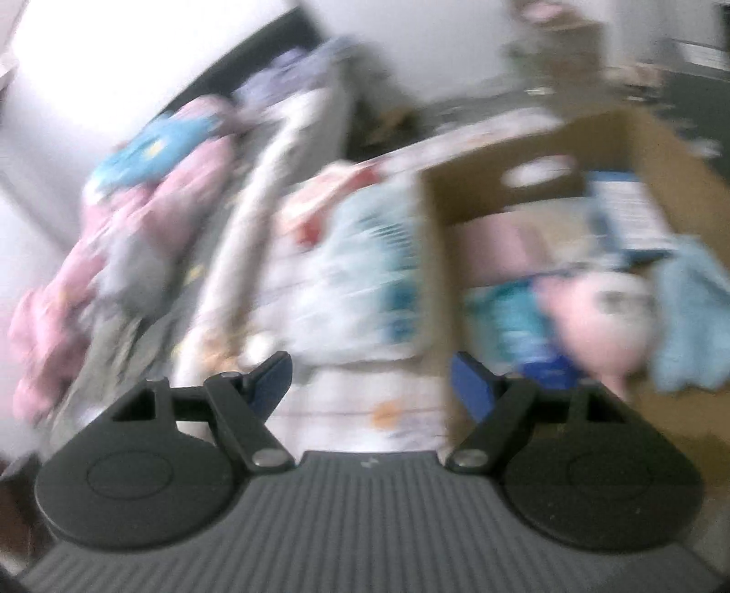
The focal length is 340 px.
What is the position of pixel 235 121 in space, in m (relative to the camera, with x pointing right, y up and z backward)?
(-0.602, 0.694, -1.308)

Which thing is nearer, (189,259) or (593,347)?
(593,347)

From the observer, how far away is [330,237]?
394 mm

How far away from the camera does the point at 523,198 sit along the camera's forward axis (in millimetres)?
387

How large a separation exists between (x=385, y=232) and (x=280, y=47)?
1.86 metres

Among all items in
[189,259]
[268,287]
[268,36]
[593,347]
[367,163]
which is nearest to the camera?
[593,347]

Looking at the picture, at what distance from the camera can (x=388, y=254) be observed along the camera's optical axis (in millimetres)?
336

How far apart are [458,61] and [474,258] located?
1.83m

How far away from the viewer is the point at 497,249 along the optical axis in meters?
0.36

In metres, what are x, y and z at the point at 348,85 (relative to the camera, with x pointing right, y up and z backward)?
(-0.131, 1.083, -1.694)

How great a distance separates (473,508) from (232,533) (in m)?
0.04

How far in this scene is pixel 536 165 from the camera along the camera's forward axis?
0.35 meters

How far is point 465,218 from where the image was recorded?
41.6cm

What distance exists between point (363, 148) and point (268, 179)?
86.2 centimetres

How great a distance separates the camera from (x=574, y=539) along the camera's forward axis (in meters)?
0.03

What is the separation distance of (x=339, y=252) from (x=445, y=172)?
0.492ft

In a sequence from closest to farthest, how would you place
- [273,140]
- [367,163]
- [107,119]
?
[367,163] < [273,140] < [107,119]

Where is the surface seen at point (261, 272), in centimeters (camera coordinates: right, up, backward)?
(-21.3, 1.3, -63.6)

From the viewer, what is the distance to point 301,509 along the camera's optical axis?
0.144 ft

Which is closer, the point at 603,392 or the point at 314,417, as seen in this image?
the point at 603,392

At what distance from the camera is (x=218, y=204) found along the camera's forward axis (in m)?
0.96

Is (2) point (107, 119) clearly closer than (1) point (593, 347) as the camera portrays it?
No

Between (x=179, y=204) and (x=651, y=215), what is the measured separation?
108.8 centimetres
